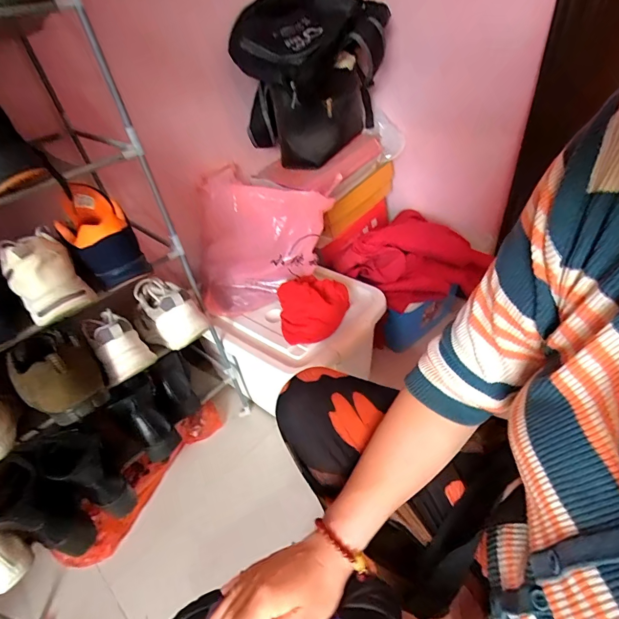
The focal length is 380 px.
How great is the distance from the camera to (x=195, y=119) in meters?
0.90

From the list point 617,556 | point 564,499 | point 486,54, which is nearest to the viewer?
point 617,556

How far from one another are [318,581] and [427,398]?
0.20m

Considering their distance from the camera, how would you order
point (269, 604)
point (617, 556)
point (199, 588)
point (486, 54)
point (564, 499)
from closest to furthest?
point (617, 556) → point (564, 499) → point (269, 604) → point (199, 588) → point (486, 54)

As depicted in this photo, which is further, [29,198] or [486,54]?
[486,54]

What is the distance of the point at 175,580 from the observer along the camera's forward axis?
2.467 ft

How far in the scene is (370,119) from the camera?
1116 mm

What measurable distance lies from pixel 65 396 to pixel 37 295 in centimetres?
15.1

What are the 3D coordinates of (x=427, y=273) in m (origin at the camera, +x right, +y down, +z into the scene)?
(0.300, -0.093, 0.973)

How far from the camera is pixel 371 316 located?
33.78 inches

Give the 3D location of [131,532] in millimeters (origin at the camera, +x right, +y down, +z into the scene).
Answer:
(-372, 465, 797)

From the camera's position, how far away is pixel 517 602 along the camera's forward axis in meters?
0.29

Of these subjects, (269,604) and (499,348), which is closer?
(499,348)

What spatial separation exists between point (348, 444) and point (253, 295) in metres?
0.50

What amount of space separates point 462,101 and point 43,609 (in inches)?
71.01

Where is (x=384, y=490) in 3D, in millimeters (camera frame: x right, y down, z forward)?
(74, 180, 380)

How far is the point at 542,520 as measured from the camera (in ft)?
0.84

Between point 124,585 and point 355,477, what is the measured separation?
0.63 meters

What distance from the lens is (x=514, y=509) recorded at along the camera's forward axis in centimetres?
31.8

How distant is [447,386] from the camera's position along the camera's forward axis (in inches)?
14.95

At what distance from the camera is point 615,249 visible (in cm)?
20.9

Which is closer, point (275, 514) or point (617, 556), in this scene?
point (617, 556)

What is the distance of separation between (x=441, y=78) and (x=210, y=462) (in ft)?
4.58
